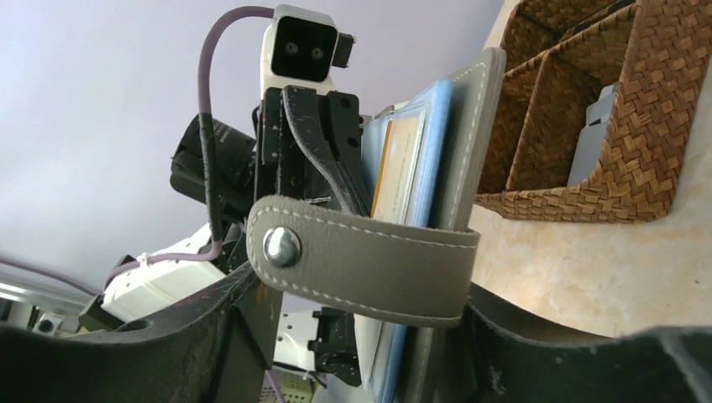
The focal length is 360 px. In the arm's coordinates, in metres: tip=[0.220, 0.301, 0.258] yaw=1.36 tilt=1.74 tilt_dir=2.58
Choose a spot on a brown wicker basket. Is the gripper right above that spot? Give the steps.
Brown wicker basket: pixel (639, 44)
Where the gripper would land: right of the picture
Gap right in the picture ≈ 0.157 m, ignoring height (the point only appears left of the landing spot because of the viewpoint)
Gap up in the picture ≈ 0.165 m
Picture right, in the arm's axes = (cos(yaw), sin(yaw)) = (cos(1.36), sin(1.36)) = (0.209, 0.978)
Picture up, in the arm's axes = (-sin(yaw), cos(yaw)) = (-0.978, 0.209)
Move = gap right × picture right + gap up × picture up = 0.157 × (0.209, 0.978) + 0.165 × (-0.978, 0.209) = (-0.129, 0.188) m
Target = tip + move = (0.220, 0.301) + (-0.129, 0.188) = (0.091, 0.489) m
Distance to move = √((-0.129)² + 0.188²) = 0.228 m
Lined up (within 0.02 m)? 0.228 ≥ 0.02, so no
